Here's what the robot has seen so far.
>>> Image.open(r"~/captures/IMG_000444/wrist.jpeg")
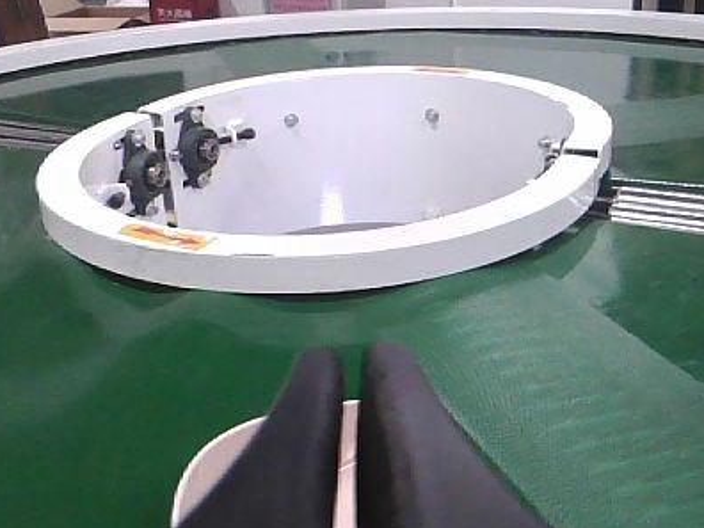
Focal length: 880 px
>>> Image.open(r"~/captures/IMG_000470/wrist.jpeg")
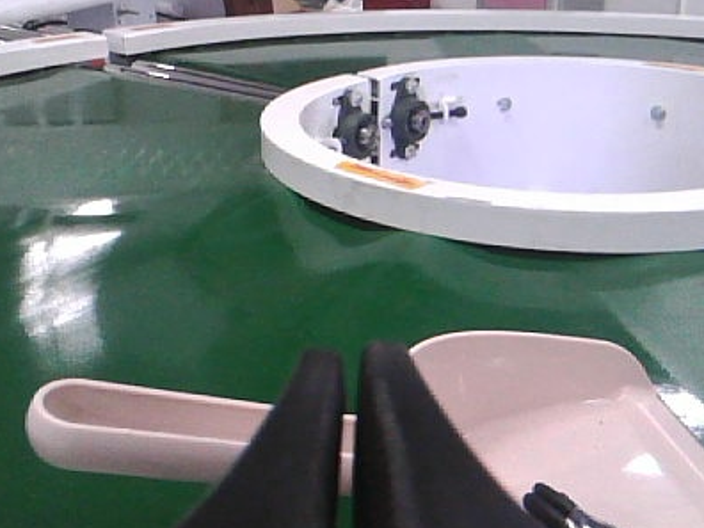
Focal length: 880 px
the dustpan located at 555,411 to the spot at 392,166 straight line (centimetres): 68.7
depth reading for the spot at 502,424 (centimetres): 42.6
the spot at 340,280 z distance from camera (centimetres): 59.0
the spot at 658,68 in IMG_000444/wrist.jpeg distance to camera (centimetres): 131.3
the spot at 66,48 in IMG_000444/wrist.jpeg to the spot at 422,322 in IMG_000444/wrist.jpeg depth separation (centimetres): 90.5
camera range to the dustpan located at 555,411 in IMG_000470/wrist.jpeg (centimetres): 43.8
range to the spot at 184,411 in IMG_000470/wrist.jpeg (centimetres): 30.6
